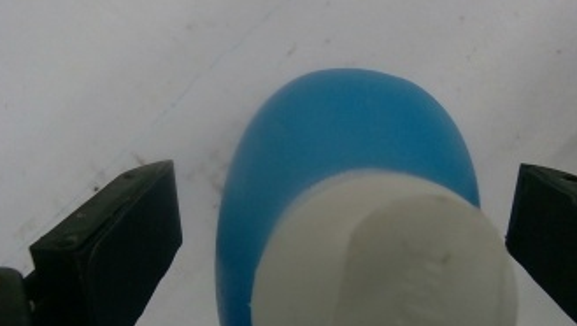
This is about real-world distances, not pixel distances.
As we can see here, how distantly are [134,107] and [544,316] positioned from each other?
288mm

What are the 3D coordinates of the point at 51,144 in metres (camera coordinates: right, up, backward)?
(-0.142, 0.011, -0.234)

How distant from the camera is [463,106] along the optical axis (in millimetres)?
229

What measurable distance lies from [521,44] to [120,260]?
0.818 ft

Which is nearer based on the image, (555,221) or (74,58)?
(555,221)

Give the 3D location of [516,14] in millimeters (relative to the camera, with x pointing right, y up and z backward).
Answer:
(140, 91, -224)

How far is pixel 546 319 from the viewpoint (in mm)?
238

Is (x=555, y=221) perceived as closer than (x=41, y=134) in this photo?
Yes

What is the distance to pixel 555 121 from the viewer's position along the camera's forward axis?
0.229 m

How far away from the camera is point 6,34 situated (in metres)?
0.230

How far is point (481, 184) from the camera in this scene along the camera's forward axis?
0.764ft

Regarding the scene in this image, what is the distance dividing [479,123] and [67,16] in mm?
258

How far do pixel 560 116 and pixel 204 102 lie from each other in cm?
22.0

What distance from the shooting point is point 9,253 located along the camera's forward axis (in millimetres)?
239

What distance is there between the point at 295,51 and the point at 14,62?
16.8 cm

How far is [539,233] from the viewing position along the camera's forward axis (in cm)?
8.5

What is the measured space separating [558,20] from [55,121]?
0.313 m

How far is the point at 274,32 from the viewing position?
0.227 m

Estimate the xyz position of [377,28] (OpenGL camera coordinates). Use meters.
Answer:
(0.054, 0.081, -0.226)

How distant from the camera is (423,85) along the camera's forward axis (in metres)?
0.228
